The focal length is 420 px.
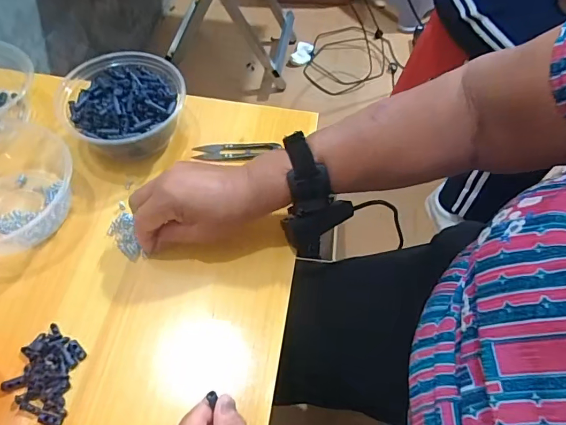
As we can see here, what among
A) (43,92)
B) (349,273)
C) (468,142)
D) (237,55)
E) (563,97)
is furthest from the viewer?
(237,55)

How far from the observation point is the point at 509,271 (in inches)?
9.56

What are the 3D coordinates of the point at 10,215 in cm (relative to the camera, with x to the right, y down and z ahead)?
(-27.6, 0.3, 42.5)

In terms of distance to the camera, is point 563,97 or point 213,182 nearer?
point 563,97

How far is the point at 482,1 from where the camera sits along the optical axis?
72.4 centimetres

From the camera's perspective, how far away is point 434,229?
101.1cm

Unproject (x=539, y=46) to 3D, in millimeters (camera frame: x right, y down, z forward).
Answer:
(177, -115, 289)

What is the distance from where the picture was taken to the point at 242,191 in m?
0.375

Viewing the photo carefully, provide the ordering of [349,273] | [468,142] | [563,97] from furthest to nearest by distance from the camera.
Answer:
[349,273]
[468,142]
[563,97]

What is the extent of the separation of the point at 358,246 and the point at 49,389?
29.50 inches

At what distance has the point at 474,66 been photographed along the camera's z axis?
33.5cm

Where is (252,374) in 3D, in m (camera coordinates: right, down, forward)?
(-0.028, 0.145, 0.376)

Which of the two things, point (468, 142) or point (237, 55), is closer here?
point (468, 142)

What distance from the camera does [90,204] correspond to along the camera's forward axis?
44.7 cm

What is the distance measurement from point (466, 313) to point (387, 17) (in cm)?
128.7

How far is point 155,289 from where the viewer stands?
0.402 m

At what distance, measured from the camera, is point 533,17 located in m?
0.671

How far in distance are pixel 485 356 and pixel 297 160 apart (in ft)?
0.684

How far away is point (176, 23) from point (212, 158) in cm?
103.1

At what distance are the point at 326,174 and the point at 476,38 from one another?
576mm

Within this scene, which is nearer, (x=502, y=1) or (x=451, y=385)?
(x=451, y=385)

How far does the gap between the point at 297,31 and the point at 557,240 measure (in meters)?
1.201

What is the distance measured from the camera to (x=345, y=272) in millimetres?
466
